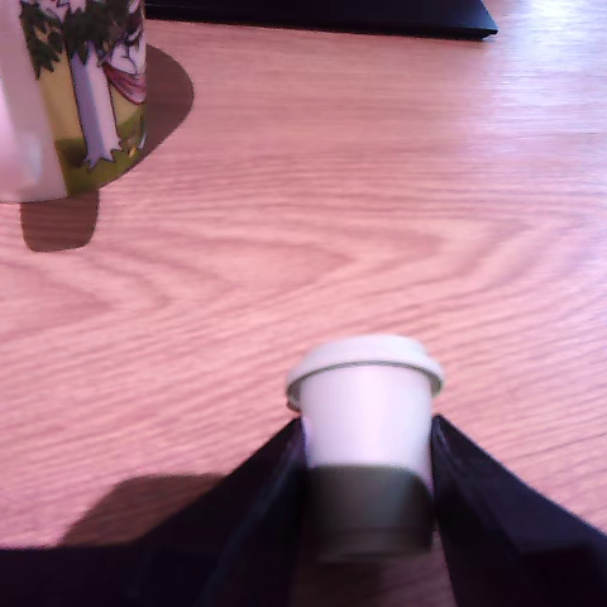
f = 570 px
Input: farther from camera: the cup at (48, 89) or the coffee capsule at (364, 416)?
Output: The cup.
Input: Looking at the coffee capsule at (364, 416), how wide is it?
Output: 2.6cm.
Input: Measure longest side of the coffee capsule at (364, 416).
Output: 4.2cm.
